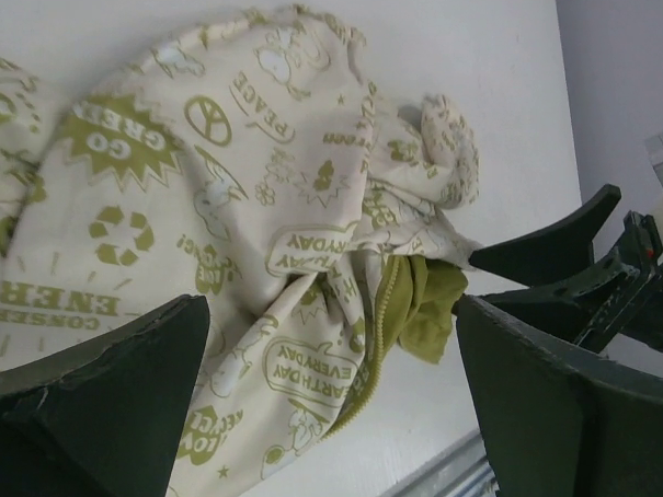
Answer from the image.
Operator: How far is the jacket at pixel (197, 214) from where the picture was taken? Reply in plain English.
Robot: The range from the camera to the jacket at pixel (197, 214) is 9.4 in.
Operator: Which has the lower depth value, the surface at (584, 388) or the surface at (486, 201)? Reply in plain English.
Robot: The nearer to the camera, of the surface at (584, 388) and the surface at (486, 201), is the surface at (584, 388).
Operator: The olive zipper strip at pixel (386, 312) and the surface at (283, 487): distance? Reply in plain English.
Robot: The straight-line distance between the olive zipper strip at pixel (386, 312) and the surface at (283, 487) is 6.3 in.
Operator: quick q: the olive zipper strip at pixel (386, 312) under 5.4 in from the cam?
Robot: No
